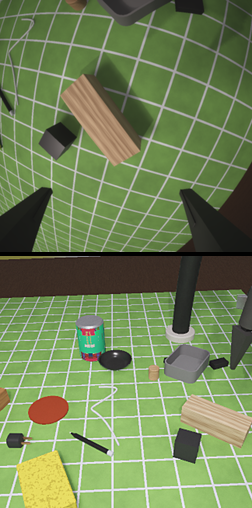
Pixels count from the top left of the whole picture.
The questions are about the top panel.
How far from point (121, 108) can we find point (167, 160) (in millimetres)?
122

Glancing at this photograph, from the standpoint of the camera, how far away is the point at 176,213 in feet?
0.945

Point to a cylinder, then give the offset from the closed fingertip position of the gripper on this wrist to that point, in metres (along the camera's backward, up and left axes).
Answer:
[77,4], offset (-0.083, 0.240, 0.071)

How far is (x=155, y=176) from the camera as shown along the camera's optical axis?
0.866ft

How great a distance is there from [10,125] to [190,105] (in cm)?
38.6

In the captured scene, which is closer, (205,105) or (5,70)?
(205,105)

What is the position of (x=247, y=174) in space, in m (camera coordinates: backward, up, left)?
(-1.169, -0.530, -1.315)

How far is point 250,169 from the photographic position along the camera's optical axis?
114.9cm

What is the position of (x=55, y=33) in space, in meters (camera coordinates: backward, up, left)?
(-0.211, 0.166, 0.129)

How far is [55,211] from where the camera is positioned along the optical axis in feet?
1.126

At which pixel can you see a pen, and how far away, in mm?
[4,99], 254 mm

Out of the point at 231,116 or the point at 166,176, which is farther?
the point at 166,176

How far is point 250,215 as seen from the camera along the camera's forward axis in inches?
52.62

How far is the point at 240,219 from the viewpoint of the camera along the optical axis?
1.368 metres

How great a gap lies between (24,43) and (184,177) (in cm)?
41.8

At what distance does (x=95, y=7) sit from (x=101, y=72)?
0.120 metres

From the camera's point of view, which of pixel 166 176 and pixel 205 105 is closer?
pixel 205 105

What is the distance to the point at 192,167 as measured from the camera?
250 millimetres

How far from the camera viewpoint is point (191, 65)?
202 millimetres

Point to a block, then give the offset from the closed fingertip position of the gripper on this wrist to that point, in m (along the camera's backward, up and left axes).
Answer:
(102, 119), offset (-0.107, 0.054, 0.024)
